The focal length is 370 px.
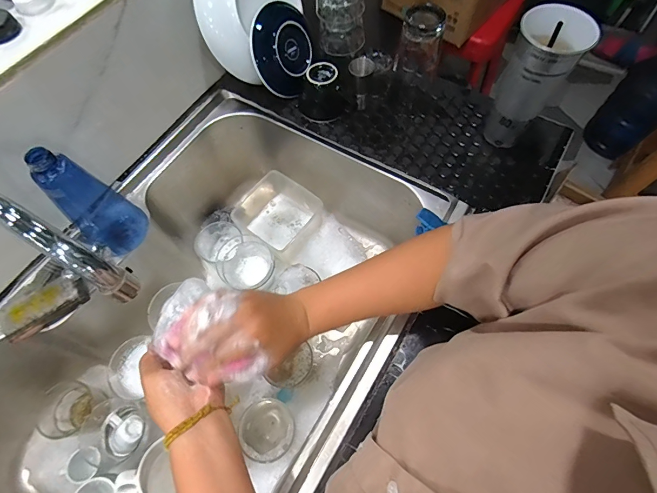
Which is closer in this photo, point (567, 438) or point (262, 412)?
point (567, 438)

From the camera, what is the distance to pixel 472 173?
1.882 ft

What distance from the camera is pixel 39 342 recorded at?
0.542 m

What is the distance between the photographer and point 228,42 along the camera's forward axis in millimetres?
570

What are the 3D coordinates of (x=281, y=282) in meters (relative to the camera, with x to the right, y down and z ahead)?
(-0.081, 0.062, 0.640)

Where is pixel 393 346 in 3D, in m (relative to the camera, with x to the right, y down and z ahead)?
(0.081, 0.125, 0.463)

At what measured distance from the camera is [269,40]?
1.912 ft

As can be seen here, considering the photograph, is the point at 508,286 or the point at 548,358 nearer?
the point at 548,358

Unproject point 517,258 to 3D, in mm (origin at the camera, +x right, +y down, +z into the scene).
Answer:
(155, 10, 305)

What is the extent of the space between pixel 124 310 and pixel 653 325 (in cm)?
70.1

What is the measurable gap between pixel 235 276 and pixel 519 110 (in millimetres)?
525

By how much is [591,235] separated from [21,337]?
64.5cm

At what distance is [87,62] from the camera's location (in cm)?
47.3

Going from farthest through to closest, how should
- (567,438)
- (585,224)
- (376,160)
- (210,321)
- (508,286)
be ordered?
1. (376,160)
2. (210,321)
3. (508,286)
4. (585,224)
5. (567,438)

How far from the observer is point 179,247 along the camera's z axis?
683 millimetres

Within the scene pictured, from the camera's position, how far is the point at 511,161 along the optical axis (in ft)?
1.912

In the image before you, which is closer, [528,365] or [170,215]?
[528,365]

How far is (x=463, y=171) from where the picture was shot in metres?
0.576

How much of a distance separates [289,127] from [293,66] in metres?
0.097

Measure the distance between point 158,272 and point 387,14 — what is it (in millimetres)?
986

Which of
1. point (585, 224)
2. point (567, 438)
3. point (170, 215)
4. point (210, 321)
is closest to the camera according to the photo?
point (567, 438)

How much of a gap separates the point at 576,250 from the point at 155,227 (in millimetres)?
586

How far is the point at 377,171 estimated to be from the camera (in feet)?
1.976
